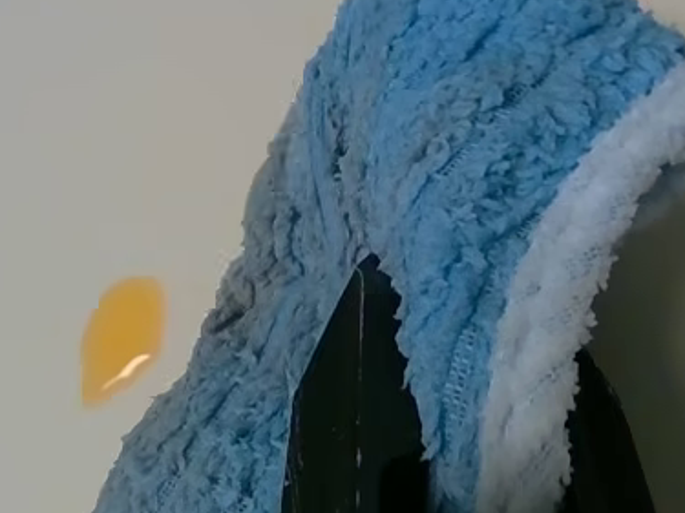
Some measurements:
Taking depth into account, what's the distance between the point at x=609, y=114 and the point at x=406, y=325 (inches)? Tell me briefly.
Best guess: 1.4 inches.
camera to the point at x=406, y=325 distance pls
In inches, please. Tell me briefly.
The point at x=406, y=325 sits about 3.6 inches away.
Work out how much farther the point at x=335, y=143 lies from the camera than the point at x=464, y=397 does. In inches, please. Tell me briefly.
Just about 1.7 inches.
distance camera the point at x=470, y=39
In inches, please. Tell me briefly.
4.0 inches, roughly.
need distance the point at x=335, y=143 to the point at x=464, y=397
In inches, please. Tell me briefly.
Straight line: 2.3 inches.
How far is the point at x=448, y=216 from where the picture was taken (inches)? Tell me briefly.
Close to 3.5 inches.
